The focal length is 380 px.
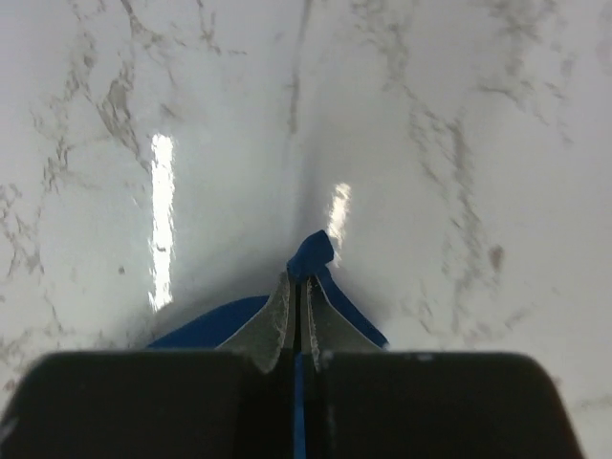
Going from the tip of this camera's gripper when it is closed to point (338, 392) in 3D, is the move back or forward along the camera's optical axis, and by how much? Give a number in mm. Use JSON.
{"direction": "back", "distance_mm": 116}

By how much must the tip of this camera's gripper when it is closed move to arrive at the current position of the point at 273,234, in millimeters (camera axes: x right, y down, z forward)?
(-12, -19, 27)

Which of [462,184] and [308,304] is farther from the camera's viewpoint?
[462,184]

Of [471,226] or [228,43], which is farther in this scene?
[471,226]

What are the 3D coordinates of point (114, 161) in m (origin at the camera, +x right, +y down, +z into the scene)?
(-0.082, -0.030, 0.161)

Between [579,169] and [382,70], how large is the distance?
10.7 cm

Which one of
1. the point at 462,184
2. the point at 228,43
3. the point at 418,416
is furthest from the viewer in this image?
the point at 462,184

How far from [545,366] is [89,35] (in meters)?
0.279

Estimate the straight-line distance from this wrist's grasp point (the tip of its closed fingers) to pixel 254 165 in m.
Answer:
0.056

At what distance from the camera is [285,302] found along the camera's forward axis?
109 mm

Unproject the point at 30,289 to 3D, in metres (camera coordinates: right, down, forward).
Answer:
(-0.131, 0.028, 0.177)

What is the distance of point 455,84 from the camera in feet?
0.526

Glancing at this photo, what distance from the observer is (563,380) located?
8.51 inches

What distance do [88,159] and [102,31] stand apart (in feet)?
0.170

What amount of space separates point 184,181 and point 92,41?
64mm

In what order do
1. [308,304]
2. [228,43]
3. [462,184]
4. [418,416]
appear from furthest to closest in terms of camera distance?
[462,184], [228,43], [308,304], [418,416]

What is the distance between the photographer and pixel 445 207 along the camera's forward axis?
6.99 inches

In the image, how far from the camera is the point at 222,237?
0.175 meters

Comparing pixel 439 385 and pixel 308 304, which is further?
pixel 308 304

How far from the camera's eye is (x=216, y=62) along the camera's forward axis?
151 mm

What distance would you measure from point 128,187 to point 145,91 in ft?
0.138

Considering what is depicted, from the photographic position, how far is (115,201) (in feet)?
0.546

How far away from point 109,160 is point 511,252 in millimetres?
195

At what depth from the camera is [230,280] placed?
182 millimetres

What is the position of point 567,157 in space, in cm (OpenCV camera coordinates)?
(12.4, -3.4, 17.4)

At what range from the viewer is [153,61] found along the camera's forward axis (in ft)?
0.491

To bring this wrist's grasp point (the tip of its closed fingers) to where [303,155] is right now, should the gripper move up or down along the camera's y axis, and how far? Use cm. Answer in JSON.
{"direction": "up", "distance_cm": 5.4}
